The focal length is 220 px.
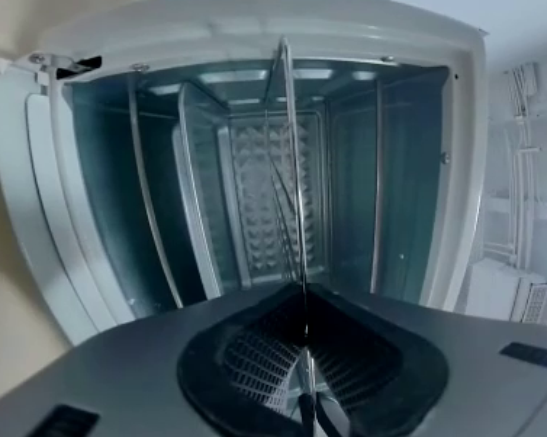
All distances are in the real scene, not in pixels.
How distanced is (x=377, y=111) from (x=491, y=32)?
1579mm

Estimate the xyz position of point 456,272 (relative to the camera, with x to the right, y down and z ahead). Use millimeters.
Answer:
(131, 47, 130)

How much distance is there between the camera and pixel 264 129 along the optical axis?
1.043 ft

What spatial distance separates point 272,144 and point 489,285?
256.2 cm

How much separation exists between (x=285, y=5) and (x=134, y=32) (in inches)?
2.61

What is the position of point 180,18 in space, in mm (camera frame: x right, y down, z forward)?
(-42, -78, 64)

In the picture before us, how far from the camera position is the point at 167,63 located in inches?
3.74

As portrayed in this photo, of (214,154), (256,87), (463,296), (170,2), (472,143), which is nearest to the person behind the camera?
(170,2)

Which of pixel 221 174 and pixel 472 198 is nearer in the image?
pixel 472 198

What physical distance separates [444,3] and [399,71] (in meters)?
1.185

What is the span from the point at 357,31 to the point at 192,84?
10.4cm

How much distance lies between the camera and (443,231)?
12.5cm

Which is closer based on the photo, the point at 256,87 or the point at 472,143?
the point at 472,143

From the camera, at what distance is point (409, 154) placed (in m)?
0.139

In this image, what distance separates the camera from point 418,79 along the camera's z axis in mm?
107

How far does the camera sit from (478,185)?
104mm

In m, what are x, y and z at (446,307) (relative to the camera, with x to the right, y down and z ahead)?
(0.134, 0.079, 0.145)

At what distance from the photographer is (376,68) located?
10.0 centimetres

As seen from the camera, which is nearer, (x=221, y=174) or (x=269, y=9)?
(x=269, y=9)

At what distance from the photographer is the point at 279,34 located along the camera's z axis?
8.4 centimetres

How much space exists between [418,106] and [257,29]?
0.119m

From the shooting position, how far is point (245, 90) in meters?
0.151

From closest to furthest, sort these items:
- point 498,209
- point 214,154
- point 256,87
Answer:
point 256,87, point 214,154, point 498,209
